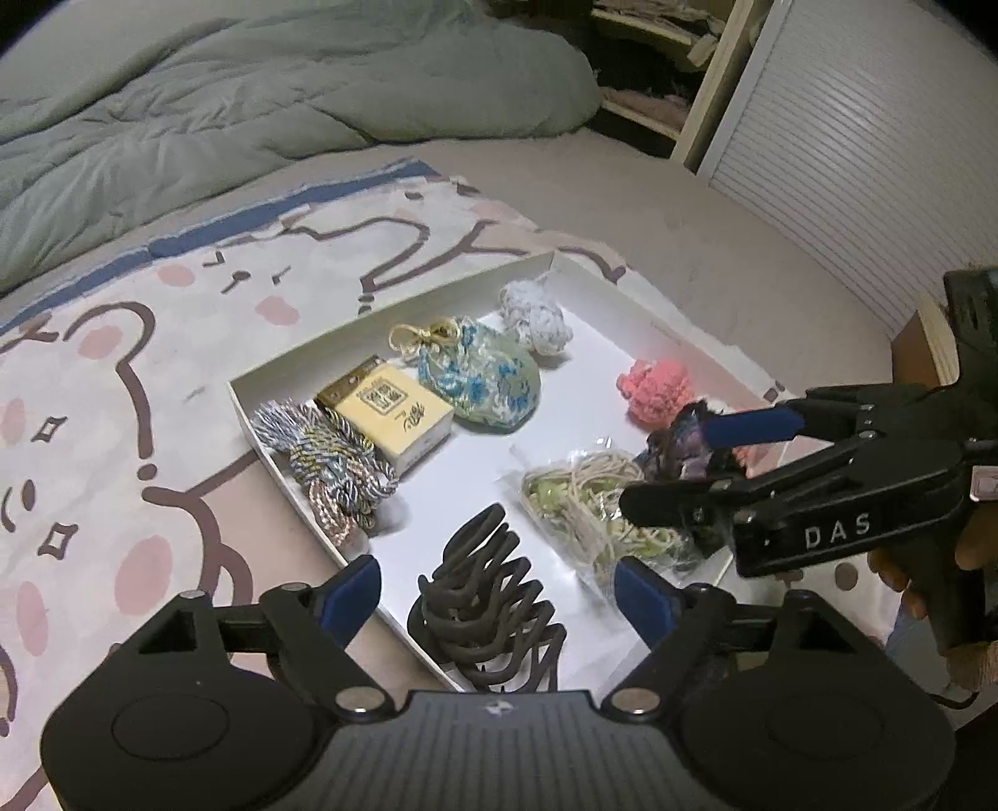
[INFO] the blue-green pouch width (centimetres): 9.7
[INFO] front-most of the wooden shelf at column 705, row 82, the pink crocheted doll: pink crocheted doll
[INFO] more distant: the white tray or the grey yarn ball: grey yarn ball
[INFO] the blue-green pouch distance from viewpoint (centimetres): 30.0
[INFO] the yellow box z-depth (centimetres): 27.9
